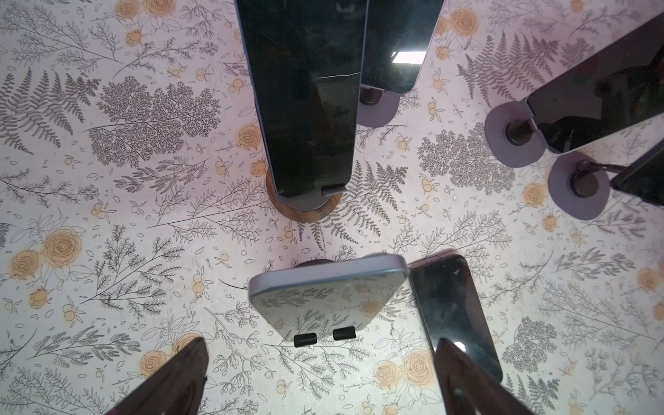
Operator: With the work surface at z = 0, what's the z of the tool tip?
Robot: approx. 18.2 cm
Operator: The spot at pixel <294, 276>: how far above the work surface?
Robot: approx. 18.4 cm
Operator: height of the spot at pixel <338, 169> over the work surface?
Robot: approx. 8.1 cm
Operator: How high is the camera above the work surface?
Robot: approx. 28.1 cm
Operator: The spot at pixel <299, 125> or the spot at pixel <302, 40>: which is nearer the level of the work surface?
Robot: the spot at pixel <299, 125>
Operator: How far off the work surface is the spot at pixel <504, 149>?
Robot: approx. 0.0 cm
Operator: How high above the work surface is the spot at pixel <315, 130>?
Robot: approx. 11.3 cm
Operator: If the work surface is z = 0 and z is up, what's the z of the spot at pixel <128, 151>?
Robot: approx. 0.0 cm
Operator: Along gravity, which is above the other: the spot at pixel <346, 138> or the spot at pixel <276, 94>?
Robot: the spot at pixel <276, 94>
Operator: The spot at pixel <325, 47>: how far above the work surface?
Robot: approx. 15.5 cm
